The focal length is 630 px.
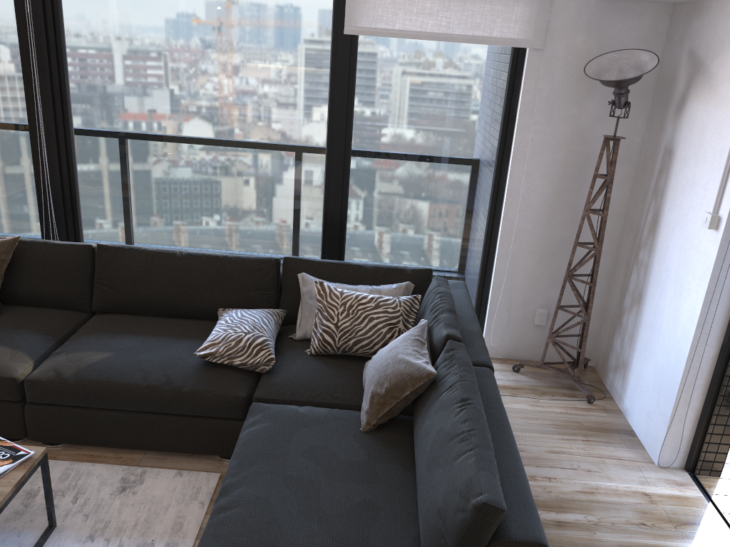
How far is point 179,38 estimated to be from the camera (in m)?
3.38

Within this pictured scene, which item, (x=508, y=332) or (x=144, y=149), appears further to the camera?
(x=508, y=332)

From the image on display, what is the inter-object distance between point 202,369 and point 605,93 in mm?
2474

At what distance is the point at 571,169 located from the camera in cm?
347

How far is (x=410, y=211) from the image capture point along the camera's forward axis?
12.1 feet

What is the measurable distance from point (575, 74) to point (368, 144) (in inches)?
45.4

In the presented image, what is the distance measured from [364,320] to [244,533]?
1.22 metres

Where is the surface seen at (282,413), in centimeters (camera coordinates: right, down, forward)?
(-33, 52, 250)

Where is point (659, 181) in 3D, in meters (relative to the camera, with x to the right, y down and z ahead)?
(1.48, -0.51, 3.17)

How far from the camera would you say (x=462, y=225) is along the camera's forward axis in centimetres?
369

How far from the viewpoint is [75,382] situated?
267cm

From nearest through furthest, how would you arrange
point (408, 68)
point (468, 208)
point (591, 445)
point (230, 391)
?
1. point (230, 391)
2. point (591, 445)
3. point (408, 68)
4. point (468, 208)

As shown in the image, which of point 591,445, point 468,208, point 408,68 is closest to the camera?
point 591,445

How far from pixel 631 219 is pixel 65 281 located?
3.03 meters

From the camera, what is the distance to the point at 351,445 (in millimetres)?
2322

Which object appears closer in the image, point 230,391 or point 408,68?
point 230,391

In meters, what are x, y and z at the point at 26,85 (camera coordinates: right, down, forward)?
(-1.86, -1.09, 3.47)

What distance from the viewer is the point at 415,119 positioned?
349 centimetres

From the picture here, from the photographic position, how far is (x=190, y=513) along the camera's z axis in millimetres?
2454

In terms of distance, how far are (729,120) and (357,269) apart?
1.76 meters

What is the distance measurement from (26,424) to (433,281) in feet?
6.35

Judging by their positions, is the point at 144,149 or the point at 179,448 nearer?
the point at 179,448

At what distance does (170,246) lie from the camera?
3.80 metres
